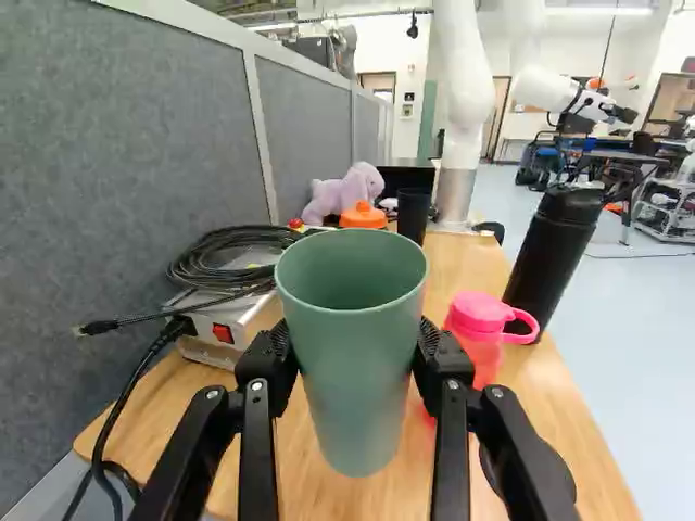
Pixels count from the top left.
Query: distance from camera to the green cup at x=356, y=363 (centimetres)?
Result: 11
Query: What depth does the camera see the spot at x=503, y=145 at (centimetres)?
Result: 624
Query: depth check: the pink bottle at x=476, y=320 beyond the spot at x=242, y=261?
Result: no
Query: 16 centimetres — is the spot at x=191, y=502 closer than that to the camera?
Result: yes
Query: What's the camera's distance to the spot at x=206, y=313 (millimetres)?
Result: 329
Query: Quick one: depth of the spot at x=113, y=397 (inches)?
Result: 15
